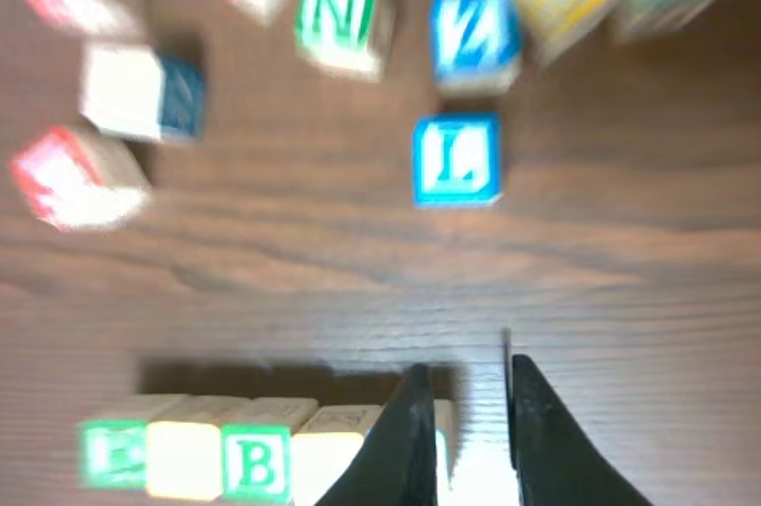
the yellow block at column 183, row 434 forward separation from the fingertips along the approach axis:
3.1 in.
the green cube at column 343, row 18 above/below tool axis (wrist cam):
2.3 in up.
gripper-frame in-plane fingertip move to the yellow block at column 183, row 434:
4.3 in to the left / 3.8 in down.
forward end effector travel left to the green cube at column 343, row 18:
5.5 in.
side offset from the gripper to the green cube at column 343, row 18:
1.7 in to the left.
